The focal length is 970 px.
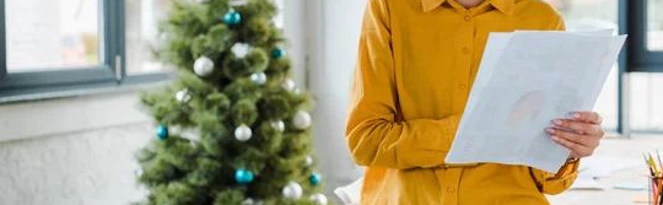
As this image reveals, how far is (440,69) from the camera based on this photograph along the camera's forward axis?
1312mm

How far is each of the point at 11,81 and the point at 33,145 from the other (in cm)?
22

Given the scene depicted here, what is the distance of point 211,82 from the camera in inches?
130

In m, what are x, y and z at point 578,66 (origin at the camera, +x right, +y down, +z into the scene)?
(0.32, -0.05, 1.25)

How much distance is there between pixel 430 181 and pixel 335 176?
3408 mm

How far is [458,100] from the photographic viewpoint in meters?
1.30

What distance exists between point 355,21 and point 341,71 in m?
0.25

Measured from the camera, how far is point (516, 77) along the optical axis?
4.04 feet

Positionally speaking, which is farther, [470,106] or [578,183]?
[578,183]

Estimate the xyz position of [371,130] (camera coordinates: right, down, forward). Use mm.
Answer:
(53, 37, 1291)

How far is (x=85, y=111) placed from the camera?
340 cm

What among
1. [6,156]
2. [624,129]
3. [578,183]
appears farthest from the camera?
[624,129]

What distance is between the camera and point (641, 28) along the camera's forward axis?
4.42m

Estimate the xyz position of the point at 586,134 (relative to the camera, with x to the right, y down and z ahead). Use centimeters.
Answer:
(34, 4, 129)

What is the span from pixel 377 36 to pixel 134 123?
98.6 inches

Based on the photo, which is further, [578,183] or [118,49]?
[118,49]

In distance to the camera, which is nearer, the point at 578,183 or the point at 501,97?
the point at 501,97

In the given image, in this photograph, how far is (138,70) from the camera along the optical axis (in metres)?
3.83

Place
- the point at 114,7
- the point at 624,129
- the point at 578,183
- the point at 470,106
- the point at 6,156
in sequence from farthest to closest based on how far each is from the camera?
the point at 624,129
the point at 114,7
the point at 6,156
the point at 578,183
the point at 470,106

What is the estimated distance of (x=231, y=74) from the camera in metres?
3.29

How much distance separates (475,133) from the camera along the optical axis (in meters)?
1.23

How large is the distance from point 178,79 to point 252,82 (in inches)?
10.0

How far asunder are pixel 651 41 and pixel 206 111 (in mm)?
2241
